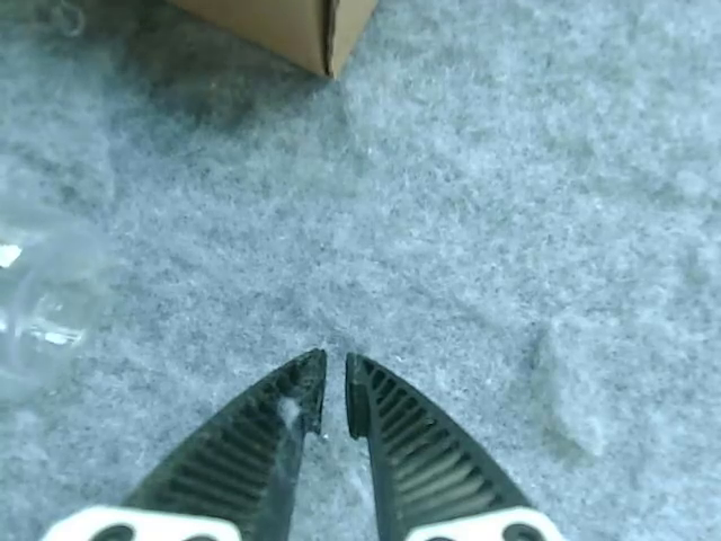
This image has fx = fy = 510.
Prompt: What's the range from the camera to the spot at <463, 142>? I need it in inches. Return JSON.
Response: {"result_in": 5.6}

Prompt: How far from the spot at <217, 56> is the bare bottle at <34, 306>? I need it in inches. Return JSON.
Response: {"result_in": 3.2}

Prompt: Let me know whether the spot at <185, 111> is farther from the camera than 8 inches. Return JSON.
Response: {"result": false}

Prompt: Compare the depth of the spot at <60, 401> and the spot at <646, 59>. Which is farther? Return JSON.
Response: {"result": "spot at <646, 59>"}

Prompt: How far is the bare bottle at <34, 306> from me, looking through this camera? I need it in inches. Return JSON.
Response: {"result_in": 5.2}

Prompt: Give the depth of the spot at <327, 517> relative to the camera. I need it in inches. Return JSON.
Response: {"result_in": 5.1}

